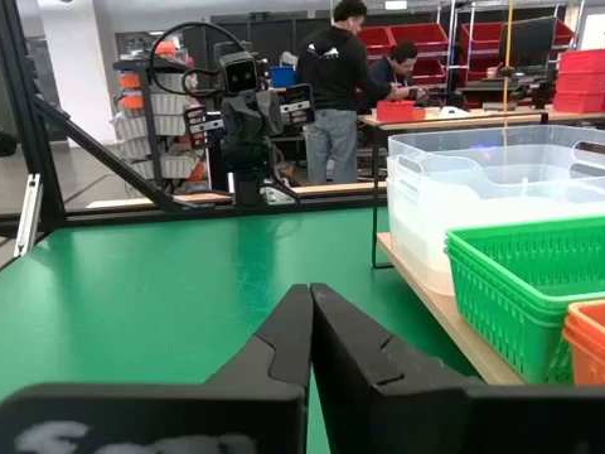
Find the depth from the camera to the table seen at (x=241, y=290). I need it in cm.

About 48.8 cm

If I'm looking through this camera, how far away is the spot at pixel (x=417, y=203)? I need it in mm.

About 386 mm

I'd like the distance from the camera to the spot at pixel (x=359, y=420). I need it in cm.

About 6.6 cm

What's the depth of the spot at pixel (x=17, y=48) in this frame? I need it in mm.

About 607 mm

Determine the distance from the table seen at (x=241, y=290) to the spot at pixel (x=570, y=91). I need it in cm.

About 304.6 cm

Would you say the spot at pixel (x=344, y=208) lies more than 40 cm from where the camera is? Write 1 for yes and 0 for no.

1

